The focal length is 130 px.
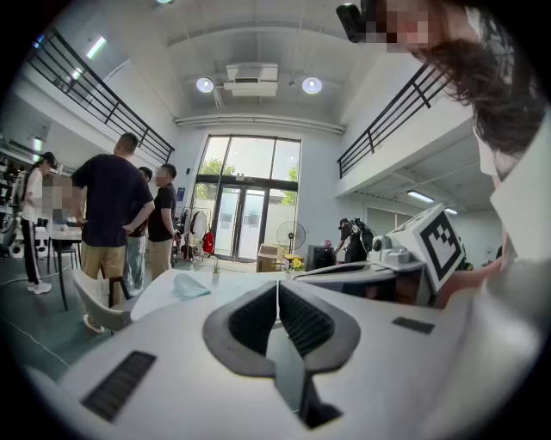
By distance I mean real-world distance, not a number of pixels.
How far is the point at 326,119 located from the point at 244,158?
3.185m

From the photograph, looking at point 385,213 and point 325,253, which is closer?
point 325,253

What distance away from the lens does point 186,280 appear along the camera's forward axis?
1.838 feet

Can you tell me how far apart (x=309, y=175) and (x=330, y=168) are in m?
0.770

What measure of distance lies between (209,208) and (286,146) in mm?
3335

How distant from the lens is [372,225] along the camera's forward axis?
3.712 m

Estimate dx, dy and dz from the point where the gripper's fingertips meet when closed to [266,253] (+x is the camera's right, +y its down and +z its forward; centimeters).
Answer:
(-25.6, 86.5, 320.8)

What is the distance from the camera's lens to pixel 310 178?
12.456ft

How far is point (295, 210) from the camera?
12.598 ft

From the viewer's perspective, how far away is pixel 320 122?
139.95 inches

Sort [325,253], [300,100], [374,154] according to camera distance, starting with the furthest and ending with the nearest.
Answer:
[300,100] → [325,253] → [374,154]

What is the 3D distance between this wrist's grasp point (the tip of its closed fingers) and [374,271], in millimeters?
90

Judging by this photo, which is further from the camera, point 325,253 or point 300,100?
point 300,100

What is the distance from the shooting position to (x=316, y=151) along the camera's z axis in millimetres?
3901

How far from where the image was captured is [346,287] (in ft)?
0.338

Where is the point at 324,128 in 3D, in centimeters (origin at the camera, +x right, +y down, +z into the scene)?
(163.0, -304.8, 371.8)

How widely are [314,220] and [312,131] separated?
3.148m

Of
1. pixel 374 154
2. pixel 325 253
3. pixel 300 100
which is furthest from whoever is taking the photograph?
pixel 300 100

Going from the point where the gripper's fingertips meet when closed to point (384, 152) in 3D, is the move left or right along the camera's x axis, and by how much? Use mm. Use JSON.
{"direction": "right", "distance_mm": 1932}

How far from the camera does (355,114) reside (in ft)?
9.322

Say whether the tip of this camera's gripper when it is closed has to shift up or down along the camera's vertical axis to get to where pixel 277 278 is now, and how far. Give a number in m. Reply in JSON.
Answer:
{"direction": "down", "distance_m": 0.417}

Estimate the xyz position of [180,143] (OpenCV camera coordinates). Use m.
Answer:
(-3.552, -2.806, 3.765)

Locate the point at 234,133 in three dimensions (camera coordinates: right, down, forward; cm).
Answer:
(-150.2, -309.0, 410.5)

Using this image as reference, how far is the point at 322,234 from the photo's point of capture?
11.754ft

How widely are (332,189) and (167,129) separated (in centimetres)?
595.5

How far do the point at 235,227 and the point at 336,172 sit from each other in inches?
143.29
